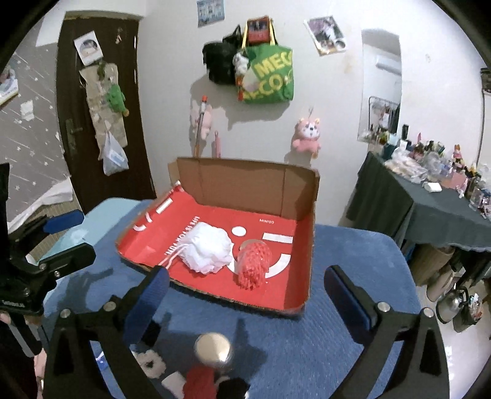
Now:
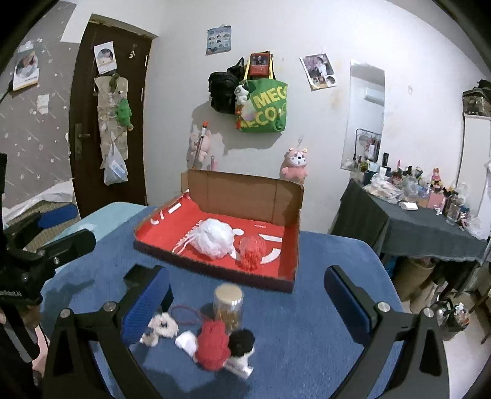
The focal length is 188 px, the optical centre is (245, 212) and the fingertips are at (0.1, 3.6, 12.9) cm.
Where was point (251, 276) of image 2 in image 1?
[248, 306]
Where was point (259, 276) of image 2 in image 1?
[258, 307]
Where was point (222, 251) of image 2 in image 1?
[217, 265]
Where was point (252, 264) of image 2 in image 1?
[252, 283]
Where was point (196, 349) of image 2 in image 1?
[182, 396]
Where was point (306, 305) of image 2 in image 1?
[317, 335]
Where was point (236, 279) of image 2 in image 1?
[232, 304]
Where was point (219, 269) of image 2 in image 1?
[210, 296]
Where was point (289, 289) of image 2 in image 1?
[298, 316]
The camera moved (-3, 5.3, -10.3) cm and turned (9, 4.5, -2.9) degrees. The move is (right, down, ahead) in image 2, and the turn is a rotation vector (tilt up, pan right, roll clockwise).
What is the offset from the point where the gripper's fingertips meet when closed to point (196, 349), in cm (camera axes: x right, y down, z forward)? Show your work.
In image 1: (182, 396)
Lens distortion: too large to triangulate
Estimated depth: about 19.8 cm
Right of the camera: about -6.7 cm
Down from the camera: about 18.3 cm
Offset = (right, down, depth) - fingertips = (-6.7, 18.3, 19.8) - (0.1, 3.6, 12.9) = (-6.8, 14.7, 6.9) cm
Is that point where the fingertips would close? no
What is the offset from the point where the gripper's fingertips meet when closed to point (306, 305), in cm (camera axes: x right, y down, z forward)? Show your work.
In image 1: (317, 335)
Lens distortion: too large to triangulate
Estimated depth: about 30.0 cm
Right of the camera: about 11.0 cm
Down from the camera: about 16.8 cm
Offset = (right, down, depth) - fingertips = (11.0, 16.8, 30.0) - (0.1, 3.6, 12.9) = (10.9, 13.2, 17.1) cm
Is that point where the fingertips would close? no
